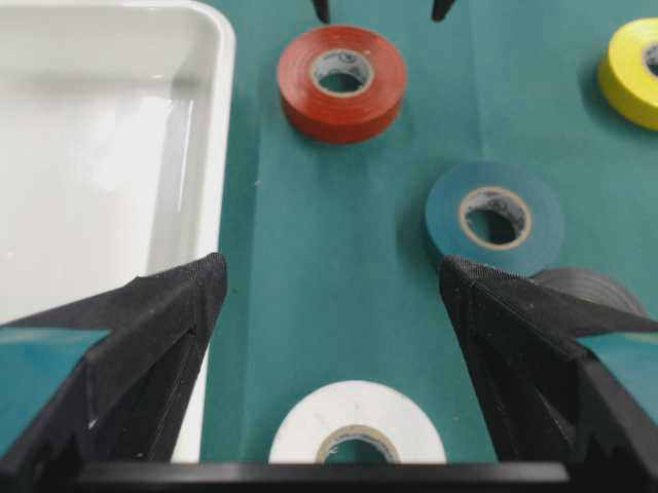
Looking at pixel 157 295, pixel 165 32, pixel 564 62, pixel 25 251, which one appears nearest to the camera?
pixel 157 295

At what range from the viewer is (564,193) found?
0.362m

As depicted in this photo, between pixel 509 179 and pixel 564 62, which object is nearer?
pixel 509 179

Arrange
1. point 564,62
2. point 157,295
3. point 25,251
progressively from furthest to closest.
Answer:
point 564,62
point 25,251
point 157,295

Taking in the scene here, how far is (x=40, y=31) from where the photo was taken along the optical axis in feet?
1.194

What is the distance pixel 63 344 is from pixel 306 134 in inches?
11.34

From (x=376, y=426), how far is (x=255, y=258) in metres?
0.108

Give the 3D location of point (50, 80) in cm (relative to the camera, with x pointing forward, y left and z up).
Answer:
(38.4, 15.8, 9.6)

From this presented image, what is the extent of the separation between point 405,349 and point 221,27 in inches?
7.67

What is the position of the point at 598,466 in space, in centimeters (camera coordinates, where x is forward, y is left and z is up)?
(8.6, -3.7, -3.0)

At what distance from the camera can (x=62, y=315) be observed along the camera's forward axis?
4.46 inches

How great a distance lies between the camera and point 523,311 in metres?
0.114

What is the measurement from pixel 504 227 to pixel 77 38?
0.851ft

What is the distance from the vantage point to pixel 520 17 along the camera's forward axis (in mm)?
422

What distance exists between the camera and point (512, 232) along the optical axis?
34.9 cm

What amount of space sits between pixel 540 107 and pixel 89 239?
0.879ft

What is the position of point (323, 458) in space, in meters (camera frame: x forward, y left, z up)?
(0.282, -0.002, -0.093)

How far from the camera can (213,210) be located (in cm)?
29.7

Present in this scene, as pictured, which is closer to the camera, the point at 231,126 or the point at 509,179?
the point at 509,179

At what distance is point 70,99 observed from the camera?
380 mm

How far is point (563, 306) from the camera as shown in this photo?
115 millimetres

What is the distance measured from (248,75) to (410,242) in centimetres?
14.4

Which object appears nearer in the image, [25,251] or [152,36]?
[25,251]
